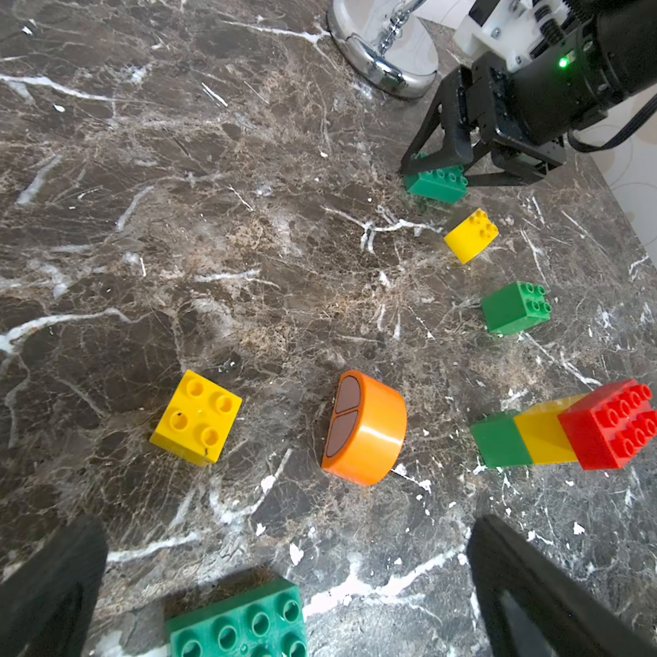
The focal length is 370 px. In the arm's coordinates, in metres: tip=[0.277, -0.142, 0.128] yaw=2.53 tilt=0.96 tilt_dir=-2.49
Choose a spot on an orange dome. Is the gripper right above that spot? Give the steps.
Orange dome: pixel (367, 434)
Where the gripper would land: (196, 522)
Offset right in the image ≈ 0.086 m
Offset up in the image ≈ 0.042 m
Image right, in the arm's axes = (cos(yaw), sin(yaw)) = (cos(2.53), sin(2.53)) = (-0.819, 0.574)
Image up, in the arm's axes = (-sin(yaw), cos(yaw)) = (-0.574, -0.819)
Move = offset right × image right + offset up × image up = 0.086 × (-0.819, 0.574) + 0.042 × (-0.574, -0.819) = (-0.095, 0.015) m
Target = tip + move = (0.277, -0.142) + (-0.095, 0.015) = (0.182, -0.127) m
Distance to move = √((-0.095)² + 0.015²) = 0.096 m
Lined up (within 0.02 m)? 0.096 ≥ 0.02, so no
